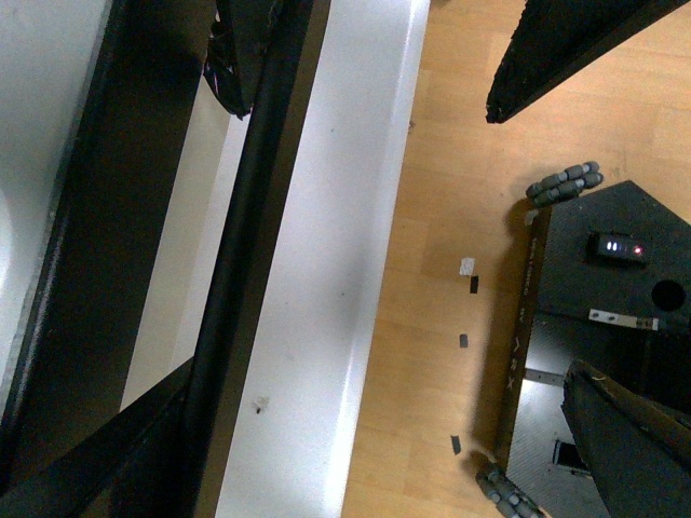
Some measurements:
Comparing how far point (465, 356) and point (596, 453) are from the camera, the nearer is point (596, 453).
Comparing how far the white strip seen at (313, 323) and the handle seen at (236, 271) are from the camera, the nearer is the handle.
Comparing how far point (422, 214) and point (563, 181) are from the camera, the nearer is point (563, 181).
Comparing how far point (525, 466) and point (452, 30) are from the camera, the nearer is point (525, 466).
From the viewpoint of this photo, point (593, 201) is 79.3 cm away.
